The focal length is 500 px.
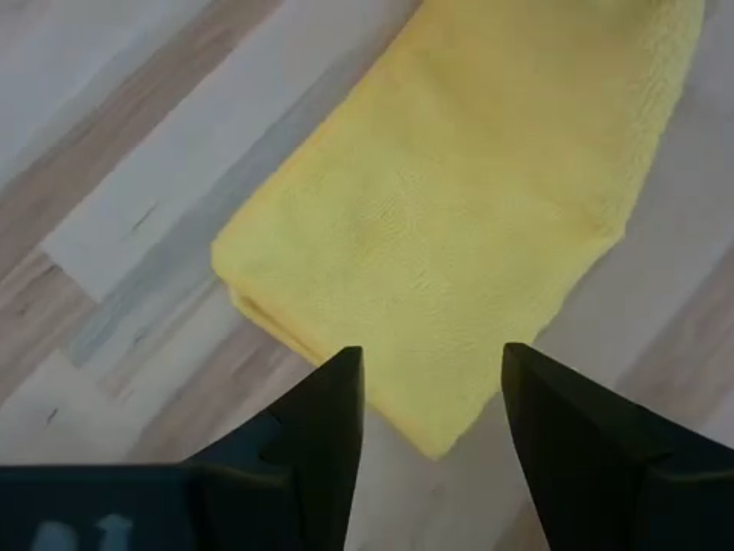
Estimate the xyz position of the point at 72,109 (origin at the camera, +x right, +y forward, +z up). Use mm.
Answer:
(-153, 262, 86)

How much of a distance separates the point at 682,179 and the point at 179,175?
0.261 m

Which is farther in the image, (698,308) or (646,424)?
(698,308)

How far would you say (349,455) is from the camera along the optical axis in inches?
3.35

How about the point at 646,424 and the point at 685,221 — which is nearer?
the point at 646,424

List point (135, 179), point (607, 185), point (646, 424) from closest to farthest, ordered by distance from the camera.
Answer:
point (646, 424), point (607, 185), point (135, 179)

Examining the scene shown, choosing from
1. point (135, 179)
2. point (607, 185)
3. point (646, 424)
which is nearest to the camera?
point (646, 424)

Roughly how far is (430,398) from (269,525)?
7.81 inches

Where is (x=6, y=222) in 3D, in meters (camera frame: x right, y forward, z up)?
(-0.183, 0.257, 0.027)

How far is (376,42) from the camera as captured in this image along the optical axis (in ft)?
0.861

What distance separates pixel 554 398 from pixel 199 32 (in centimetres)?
26.6

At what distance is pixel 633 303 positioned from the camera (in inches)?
9.69

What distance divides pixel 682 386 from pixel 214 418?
23.4 centimetres

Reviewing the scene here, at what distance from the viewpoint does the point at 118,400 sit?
0.809 feet

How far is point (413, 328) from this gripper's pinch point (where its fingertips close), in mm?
133

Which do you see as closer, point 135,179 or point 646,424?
point 646,424

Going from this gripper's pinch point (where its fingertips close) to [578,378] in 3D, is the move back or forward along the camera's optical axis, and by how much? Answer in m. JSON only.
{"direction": "back", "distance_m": 0.024}

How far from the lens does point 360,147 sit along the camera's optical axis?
0.252m

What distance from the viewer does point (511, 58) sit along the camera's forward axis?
0.780 feet

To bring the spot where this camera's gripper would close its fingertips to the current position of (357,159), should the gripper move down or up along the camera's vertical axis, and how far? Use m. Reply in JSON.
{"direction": "up", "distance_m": 0.078}

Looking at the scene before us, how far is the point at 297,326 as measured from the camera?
244 mm

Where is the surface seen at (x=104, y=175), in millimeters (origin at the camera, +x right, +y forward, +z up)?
(-134, 258, 51)

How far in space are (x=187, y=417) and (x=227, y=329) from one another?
4.6 centimetres

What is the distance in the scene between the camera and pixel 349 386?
0.277 feet

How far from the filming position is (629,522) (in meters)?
0.059

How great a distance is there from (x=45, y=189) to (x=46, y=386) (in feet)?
0.327

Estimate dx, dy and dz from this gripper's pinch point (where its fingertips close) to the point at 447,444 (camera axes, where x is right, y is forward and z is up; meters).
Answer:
(0.025, 0.128, -0.061)
